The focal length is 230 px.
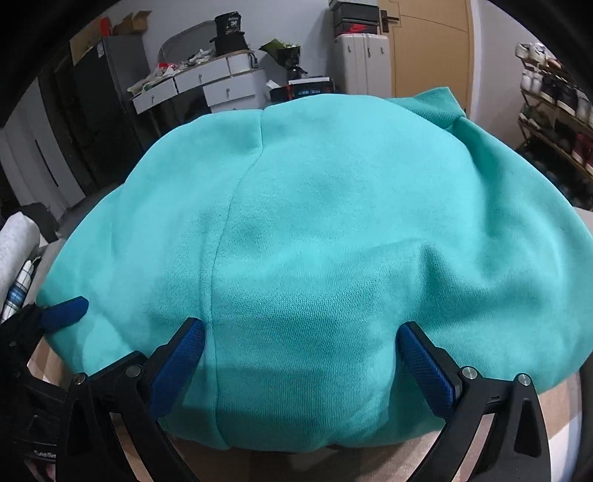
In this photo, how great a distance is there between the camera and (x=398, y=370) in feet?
0.278

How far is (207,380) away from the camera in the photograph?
82mm

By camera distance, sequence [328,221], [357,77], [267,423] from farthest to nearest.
[357,77], [328,221], [267,423]

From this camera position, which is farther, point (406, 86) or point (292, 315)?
point (406, 86)

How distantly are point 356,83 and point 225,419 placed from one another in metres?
1.360

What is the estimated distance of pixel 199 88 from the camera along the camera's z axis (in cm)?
112.3

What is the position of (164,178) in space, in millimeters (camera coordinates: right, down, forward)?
(-95, -53, 128)

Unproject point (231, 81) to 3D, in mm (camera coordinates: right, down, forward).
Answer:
(-423, -1015, 995)

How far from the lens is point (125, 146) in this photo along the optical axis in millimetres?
1198

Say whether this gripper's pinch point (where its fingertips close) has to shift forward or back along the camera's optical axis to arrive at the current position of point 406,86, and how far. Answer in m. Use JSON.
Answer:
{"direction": "forward", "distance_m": 1.108}

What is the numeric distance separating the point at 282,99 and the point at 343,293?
4.030 ft

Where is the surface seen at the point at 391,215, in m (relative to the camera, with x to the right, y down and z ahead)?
(0.042, -0.019, 0.103)

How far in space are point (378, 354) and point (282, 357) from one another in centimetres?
3.9

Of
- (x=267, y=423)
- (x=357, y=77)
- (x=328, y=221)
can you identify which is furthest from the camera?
(x=357, y=77)

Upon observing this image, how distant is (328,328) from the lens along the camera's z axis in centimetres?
8.3

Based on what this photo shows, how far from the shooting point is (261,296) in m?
0.087

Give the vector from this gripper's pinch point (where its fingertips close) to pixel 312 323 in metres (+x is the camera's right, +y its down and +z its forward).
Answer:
(0.002, -0.011, -0.045)

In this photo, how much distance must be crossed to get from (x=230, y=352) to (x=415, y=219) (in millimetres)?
105

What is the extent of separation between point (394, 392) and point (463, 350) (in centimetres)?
3.6

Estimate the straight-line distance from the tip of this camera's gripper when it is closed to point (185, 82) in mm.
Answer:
1543

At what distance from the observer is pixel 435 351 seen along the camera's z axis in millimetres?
68

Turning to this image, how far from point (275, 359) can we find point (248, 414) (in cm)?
2.8

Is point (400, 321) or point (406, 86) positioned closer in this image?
point (400, 321)

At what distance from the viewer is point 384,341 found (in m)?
0.086

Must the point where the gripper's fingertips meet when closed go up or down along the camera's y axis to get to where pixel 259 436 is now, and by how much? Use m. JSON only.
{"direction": "down", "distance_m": 0.043}

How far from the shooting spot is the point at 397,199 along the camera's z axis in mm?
105

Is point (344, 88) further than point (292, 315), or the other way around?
point (344, 88)
